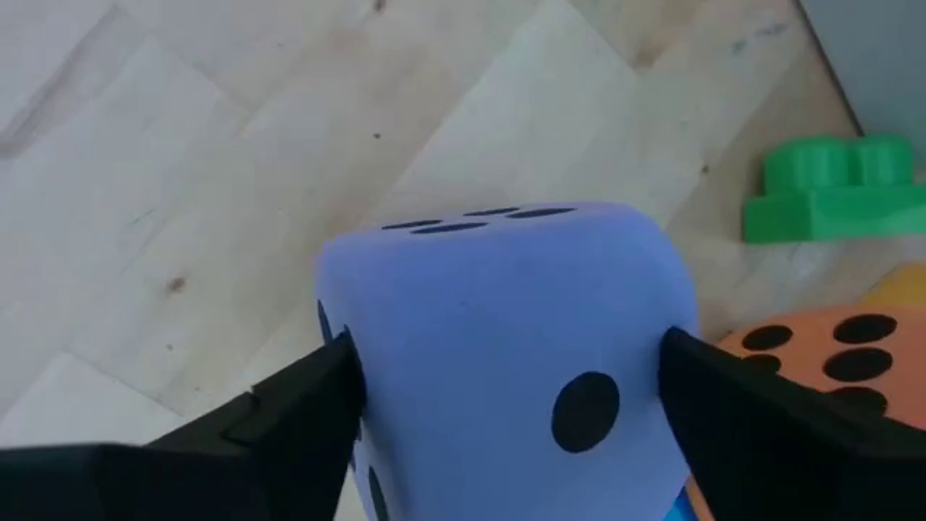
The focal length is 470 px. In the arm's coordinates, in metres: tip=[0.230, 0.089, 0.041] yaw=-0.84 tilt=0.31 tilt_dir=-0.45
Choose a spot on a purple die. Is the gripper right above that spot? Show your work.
Purple die: pixel (505, 348)
Spot straight below the gripper: (509, 347)
Offset right in the image ≈ -0.009 m
Offset up in the image ≈ 0.009 m
Image right, in the arm's axes = (cos(yaw), sin(yaw)) = (cos(-0.84), sin(-0.84)) = (0.667, -0.745)
Image up, in the arm's axes = (-sin(yaw), cos(yaw)) = (0.745, 0.667)
Move = offset right * image right + offset up * image up = -0.009 * (0.667, -0.745) + 0.009 * (0.745, 0.667) = (0.001, 0.013) m
Target = tip + move = (0.230, 0.089) + (0.001, 0.013) = (0.231, 0.102) m
Distance to move = sqrt(0.001^2 + 0.013^2) = 0.013 m
Lined up (within 0.02 m)? 0.013 < 0.02, so yes
